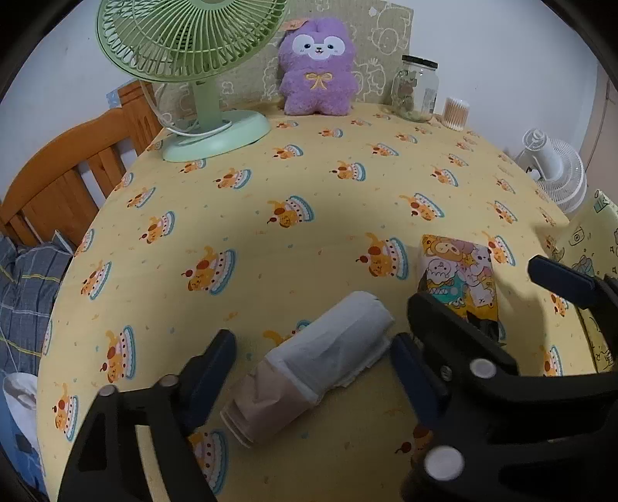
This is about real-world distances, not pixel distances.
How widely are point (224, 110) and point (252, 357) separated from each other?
0.486 m

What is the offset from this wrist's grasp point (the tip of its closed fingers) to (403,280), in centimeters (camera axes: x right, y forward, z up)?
(5.9, 1.3, 2.8)

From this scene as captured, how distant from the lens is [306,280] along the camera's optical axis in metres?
0.144

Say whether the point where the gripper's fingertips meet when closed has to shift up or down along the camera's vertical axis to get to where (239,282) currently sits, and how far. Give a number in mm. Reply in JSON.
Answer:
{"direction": "up", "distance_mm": 27}

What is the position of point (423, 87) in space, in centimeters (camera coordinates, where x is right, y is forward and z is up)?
(21.3, 31.3, 34.6)

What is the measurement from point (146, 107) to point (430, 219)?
544 mm

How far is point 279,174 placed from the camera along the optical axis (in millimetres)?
220

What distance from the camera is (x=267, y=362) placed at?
99mm

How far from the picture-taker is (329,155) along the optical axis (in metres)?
0.247

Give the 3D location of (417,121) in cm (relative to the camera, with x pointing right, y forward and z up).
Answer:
(21.1, 37.1, 29.5)

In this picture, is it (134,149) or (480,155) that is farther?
(134,149)

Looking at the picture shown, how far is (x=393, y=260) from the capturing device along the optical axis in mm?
154

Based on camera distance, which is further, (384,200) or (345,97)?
(345,97)

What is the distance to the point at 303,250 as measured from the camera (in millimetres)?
158

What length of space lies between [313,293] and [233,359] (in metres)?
0.059

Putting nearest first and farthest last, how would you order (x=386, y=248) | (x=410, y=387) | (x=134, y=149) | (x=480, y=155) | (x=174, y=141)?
(x=410, y=387) → (x=386, y=248) → (x=174, y=141) → (x=480, y=155) → (x=134, y=149)

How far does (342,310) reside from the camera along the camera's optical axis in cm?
11.5

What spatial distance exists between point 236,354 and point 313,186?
157mm

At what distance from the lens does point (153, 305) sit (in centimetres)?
13.0

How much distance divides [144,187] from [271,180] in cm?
16.4

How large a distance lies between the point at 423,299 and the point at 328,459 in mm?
83

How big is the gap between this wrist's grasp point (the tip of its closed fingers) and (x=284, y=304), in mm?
21

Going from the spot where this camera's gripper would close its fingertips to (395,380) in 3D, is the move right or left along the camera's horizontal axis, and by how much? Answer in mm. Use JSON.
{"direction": "right", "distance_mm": 43}

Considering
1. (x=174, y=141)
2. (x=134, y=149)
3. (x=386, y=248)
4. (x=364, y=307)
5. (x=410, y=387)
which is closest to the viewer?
(x=410, y=387)

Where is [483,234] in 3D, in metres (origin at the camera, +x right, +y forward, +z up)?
(0.156, 0.173, 0.032)

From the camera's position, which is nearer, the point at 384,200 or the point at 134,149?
the point at 384,200

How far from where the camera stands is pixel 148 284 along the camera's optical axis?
140 millimetres
